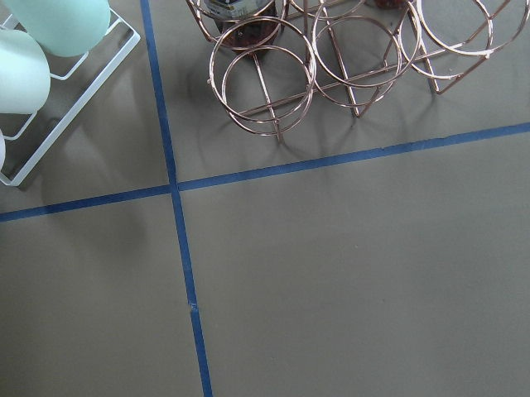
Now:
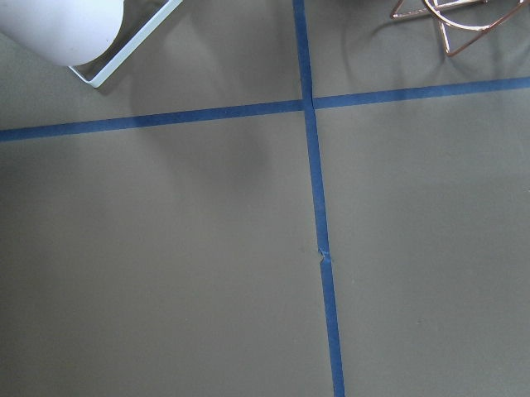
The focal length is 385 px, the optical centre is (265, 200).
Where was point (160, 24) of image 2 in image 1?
[60, 135]
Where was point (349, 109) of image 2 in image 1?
[205, 189]
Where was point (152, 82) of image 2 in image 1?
[57, 179]
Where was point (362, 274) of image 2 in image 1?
[223, 319]
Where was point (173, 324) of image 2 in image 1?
[81, 363]
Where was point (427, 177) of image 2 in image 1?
[271, 239]
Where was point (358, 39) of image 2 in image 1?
[210, 134]
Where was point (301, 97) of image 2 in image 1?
[168, 182]
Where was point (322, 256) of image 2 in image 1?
[191, 307]
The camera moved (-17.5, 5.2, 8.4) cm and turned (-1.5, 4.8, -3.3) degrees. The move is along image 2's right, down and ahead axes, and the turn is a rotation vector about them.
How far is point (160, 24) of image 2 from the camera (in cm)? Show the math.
Match in image 1: (60, 135)
Lens distortion: small
Without the rotation = (60, 135) rotated by (1.5, -4.8, 3.3) degrees = (20, 108)
Parallax in x = 20 - 160 = -140 px
Pixels from centre = 20 - 265 = -245 px
Depth = (focal length * move right - pixels from centre * move ahead) / parallax = (385 * (-17.5) - (-245) * 8.4) / (-140) = (-6737.5 - (-2058)) / (-140) = -4679.5 / (-140) = 33.4 cm
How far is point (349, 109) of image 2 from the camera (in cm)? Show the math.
Match in image 1: (205, 189)
Lens distortion: small
Without the rotation = (205, 189) rotated by (1.5, -4.8, 3.3) degrees = (172, 174)
Parallax in x = 172 - 349 = -177 px
Pixels from centre = 172 - 265 = -93 px
Depth = (focal length * move right - pixels from centre * move ahead) / parallax = (385 * (-17.5) - (-93) * 8.4) / (-177) = (-6737.5 - (-781.2)) / (-177) = -5956.3 / (-177) = 33.7 cm
